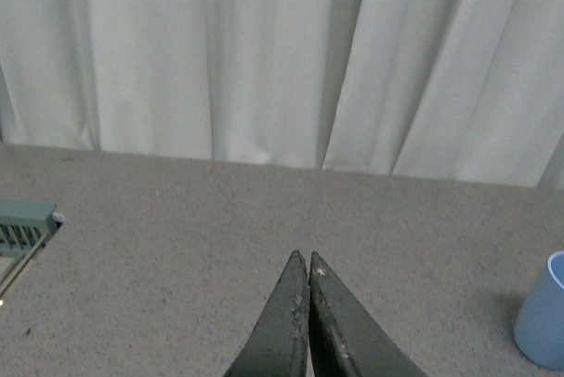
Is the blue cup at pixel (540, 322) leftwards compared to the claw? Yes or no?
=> no
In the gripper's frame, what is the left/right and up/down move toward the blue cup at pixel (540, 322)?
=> 260 mm to the right, then 220 mm down
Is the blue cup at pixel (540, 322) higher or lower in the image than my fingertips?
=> lower
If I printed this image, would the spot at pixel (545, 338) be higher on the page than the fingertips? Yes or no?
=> no
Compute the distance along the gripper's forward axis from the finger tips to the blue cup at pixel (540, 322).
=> approx. 171 mm
